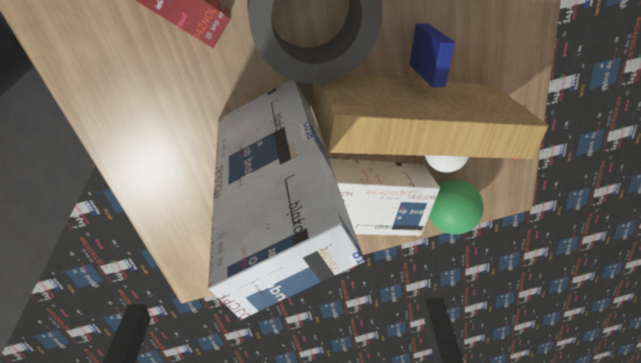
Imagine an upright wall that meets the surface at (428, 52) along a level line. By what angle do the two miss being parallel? roughly 0°
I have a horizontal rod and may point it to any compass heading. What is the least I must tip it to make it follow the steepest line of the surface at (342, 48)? roughly 90°
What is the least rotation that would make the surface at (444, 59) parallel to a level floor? roughly 0°
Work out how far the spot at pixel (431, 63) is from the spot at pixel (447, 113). roughly 4.9 centimeters
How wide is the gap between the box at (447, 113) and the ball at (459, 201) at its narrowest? roughly 7.5 centimeters
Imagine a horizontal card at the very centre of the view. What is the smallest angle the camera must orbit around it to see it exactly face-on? roughly 36°
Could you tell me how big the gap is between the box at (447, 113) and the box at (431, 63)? roughly 1.5 centimeters
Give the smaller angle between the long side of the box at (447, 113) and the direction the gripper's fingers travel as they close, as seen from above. roughly 8°
